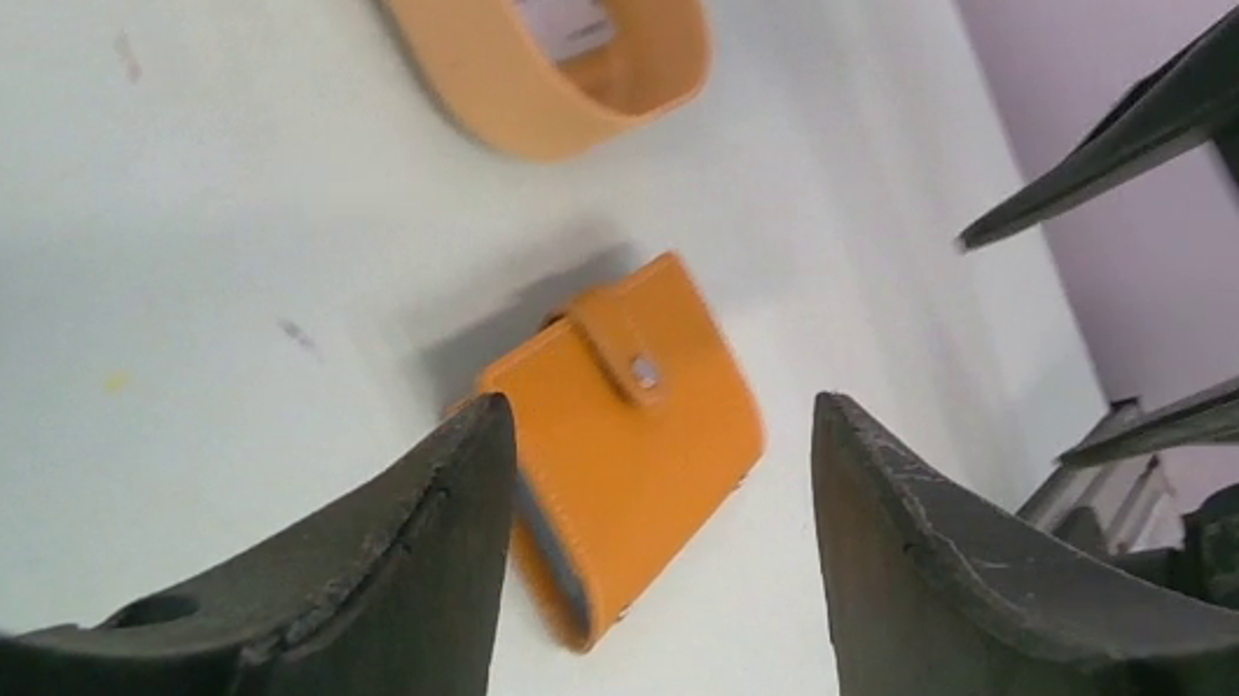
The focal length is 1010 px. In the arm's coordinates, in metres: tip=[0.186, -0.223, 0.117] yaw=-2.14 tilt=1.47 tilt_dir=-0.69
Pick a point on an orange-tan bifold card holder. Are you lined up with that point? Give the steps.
Orange-tan bifold card holder: at (620, 386)
Where the gripper would land if lowered straight down: (267, 555)
Offset right in the picture ≈ 0.080 m
Offset up in the picture ≈ 0.061 m
Picture right, in the arm's axes = (cos(yaw), sin(yaw)) = (cos(-2.14), sin(-2.14)) = (-0.539, -0.842)
Picture up, in the arm's axes = (-sin(yaw), cos(yaw)) = (0.842, -0.539)
Move = offset right * picture right + offset up * picture up = 0.080 * (-0.539, -0.842) + 0.061 * (0.842, -0.539) = (0.008, -0.100) m
Target = tip + move = (0.186, -0.223) + (0.008, -0.100) = (0.194, -0.323) m
Distance to move = sqrt(0.008^2 + (-0.100)^2) = 0.100 m
Lined up (within 0.02 m)? 0.100 >= 0.02, so no
